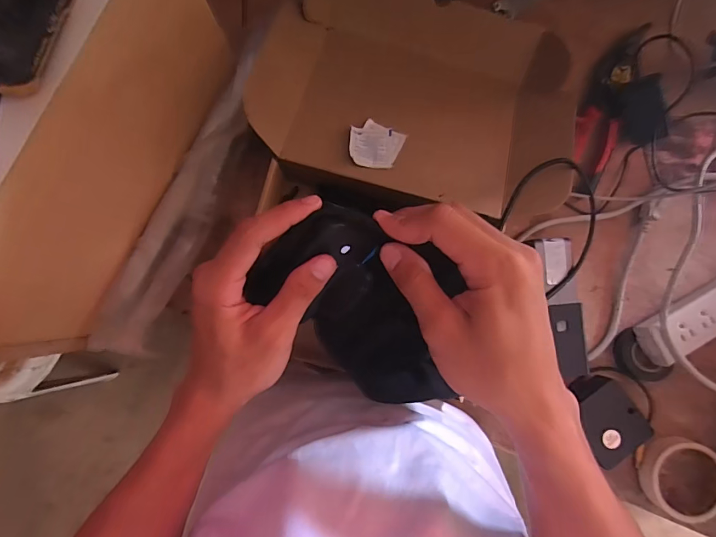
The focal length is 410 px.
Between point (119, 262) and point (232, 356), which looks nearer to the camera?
point (232, 356)

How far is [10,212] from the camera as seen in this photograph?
1.050ft

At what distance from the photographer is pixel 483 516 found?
0.321 meters

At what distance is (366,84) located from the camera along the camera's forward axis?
0.529 meters

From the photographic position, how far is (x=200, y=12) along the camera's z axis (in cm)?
41.3

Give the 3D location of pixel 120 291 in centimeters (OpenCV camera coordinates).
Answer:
(-27.9, 2.7, 48.7)

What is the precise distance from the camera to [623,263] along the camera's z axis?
522 mm

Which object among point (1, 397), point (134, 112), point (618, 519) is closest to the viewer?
point (618, 519)

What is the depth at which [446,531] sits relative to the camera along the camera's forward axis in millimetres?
279

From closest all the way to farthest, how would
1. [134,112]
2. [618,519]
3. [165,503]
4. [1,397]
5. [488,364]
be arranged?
[488,364] < [618,519] < [165,503] < [134,112] < [1,397]

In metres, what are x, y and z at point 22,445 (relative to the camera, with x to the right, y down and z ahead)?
(-1.152, 0.607, 1.422)

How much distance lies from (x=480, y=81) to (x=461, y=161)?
0.545 feet

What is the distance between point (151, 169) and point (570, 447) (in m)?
0.466

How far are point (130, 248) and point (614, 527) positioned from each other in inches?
20.34

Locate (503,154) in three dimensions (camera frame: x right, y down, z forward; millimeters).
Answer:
(172, -135, 492)

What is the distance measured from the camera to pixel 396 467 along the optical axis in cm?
32.4

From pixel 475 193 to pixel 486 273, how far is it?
26.3 centimetres

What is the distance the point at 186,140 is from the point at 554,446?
0.476m

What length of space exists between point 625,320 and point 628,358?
4.6cm

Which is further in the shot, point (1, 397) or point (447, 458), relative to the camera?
point (1, 397)

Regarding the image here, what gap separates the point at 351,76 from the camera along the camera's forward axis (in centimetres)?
53.0

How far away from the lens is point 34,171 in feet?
1.058
